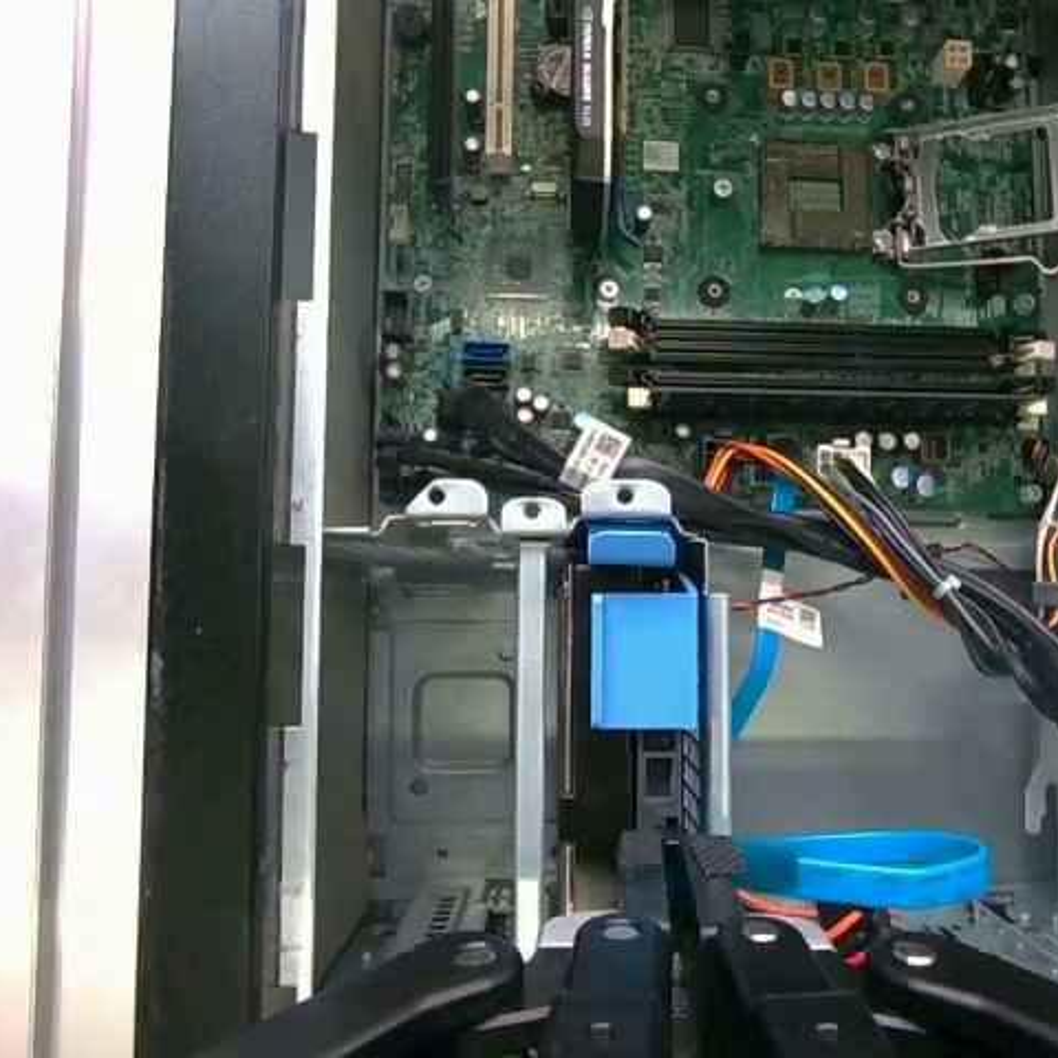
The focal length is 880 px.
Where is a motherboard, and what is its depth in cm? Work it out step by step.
Pixel: (649, 192)
Opposite edges: (384, 257), (1021, 257)
Size in the image = 1021 - 384 = 637 px
Physical size ≈ 23.3 cm
Depth = focal length · physical size / size in the image = 880 · 23.3 / 637 = 32.2 cm
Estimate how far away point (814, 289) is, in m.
0.317
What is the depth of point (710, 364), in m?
0.308
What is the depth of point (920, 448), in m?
0.316
